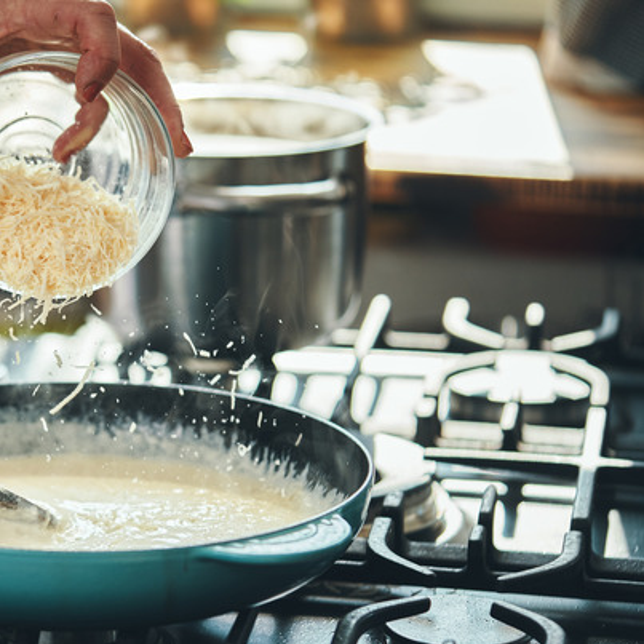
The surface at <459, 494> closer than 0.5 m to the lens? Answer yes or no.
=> No
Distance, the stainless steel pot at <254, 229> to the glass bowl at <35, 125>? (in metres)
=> My estimate is 0.159 m.
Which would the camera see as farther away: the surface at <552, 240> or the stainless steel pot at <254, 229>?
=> It's the surface at <552, 240>.
